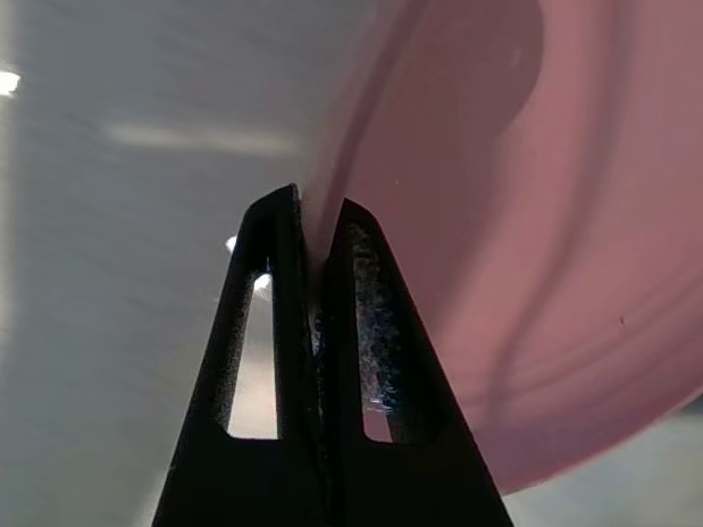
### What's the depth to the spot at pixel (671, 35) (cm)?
The camera is 18.2 centimeters from the spot at pixel (671, 35).

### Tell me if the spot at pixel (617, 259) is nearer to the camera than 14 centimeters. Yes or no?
no

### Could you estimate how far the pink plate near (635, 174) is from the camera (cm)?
It's 19.9 centimeters away.

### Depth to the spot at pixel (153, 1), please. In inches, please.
Close to 7.5 inches.

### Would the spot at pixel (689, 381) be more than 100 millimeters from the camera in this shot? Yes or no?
yes

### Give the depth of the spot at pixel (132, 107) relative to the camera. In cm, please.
20.4 centimeters or so.

